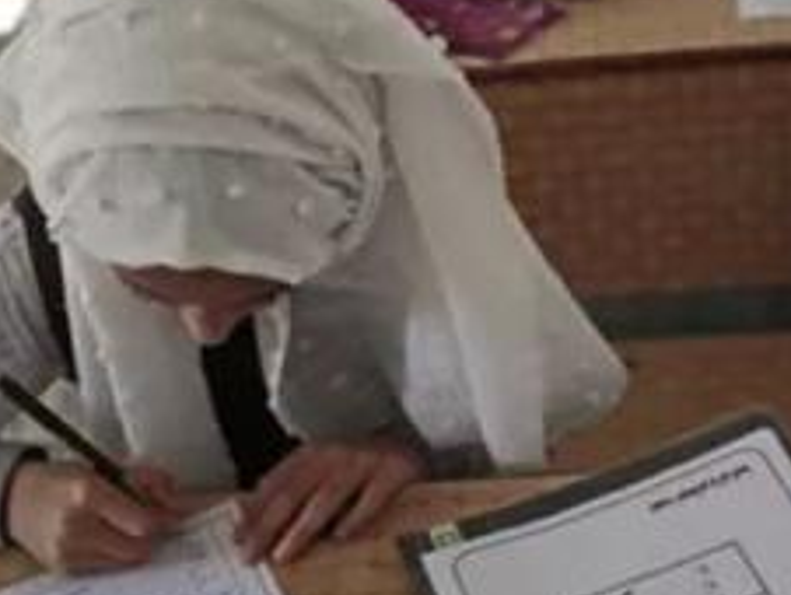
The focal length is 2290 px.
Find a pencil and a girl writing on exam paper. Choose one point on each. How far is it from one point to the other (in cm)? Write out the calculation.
Pencil: pixel (68, 435), depth ≈ 132.3 cm
Girl writing on exam paper: pixel (201, 267), depth ≈ 125.5 cm
Gap in the image plane ≈ 13.0 cm
Depth gap = 132.3 - 125.5 = 6.8 cm
Total distance = √(gap in the image plane² + depth gap²) = √(13.0² + 6.8²) = 14.7 cm
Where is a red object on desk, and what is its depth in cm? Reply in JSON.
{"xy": [467, 12], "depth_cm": 192.0}
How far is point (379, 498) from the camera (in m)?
1.291
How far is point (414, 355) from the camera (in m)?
1.461
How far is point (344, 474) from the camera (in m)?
1.296
